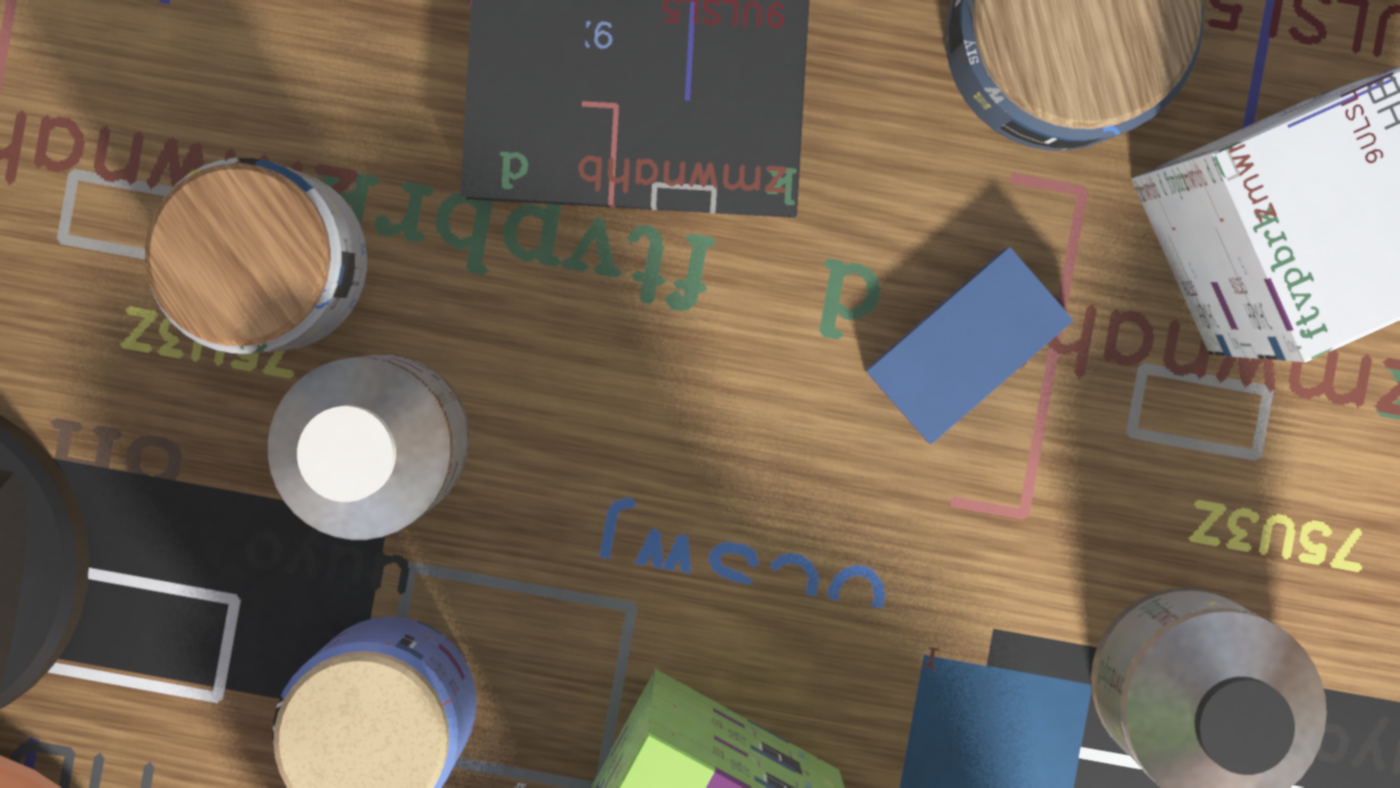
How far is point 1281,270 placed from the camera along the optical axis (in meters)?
1.088

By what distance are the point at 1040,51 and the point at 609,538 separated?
9.59 inches

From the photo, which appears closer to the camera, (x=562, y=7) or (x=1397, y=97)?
(x=1397, y=97)

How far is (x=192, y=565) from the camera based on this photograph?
1294 mm

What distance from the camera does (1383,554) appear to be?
4.247 feet

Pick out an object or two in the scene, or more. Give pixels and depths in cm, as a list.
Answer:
- jar (376, 710): 117.0 cm
- block (969, 345): 126.9 cm

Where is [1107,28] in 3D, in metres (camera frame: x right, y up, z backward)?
(0.133, 0.119, -1.185)

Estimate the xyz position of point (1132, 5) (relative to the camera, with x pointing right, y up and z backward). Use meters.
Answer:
(0.141, 0.127, -1.185)

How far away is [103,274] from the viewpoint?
129.2cm

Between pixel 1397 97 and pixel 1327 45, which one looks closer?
pixel 1397 97

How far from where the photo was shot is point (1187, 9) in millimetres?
1185

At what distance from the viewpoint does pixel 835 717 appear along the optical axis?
129.6 centimetres

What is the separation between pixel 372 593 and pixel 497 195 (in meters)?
0.152

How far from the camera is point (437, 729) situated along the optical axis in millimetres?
1170

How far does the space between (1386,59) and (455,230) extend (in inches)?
13.26

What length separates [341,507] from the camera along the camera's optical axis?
1.168 metres

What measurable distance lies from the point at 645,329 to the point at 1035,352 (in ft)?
0.456

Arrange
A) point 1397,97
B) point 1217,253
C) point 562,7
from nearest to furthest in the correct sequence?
point 1397,97 < point 1217,253 < point 562,7
